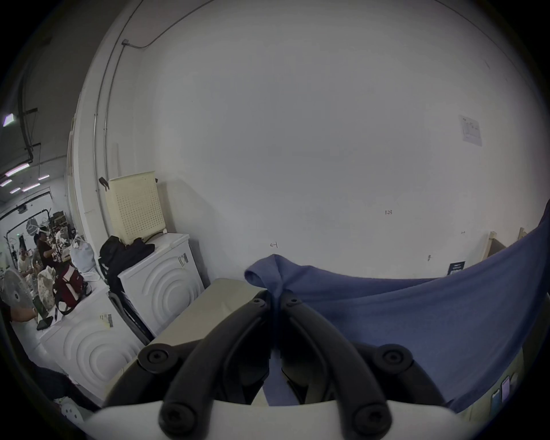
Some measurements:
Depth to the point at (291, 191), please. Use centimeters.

83.6 centimeters

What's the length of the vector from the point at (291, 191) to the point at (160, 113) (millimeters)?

1279 millimeters

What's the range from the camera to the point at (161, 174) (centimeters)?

110.7 centimeters

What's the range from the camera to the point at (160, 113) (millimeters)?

938 millimeters

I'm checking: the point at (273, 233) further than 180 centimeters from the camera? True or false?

False

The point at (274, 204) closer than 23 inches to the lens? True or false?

False

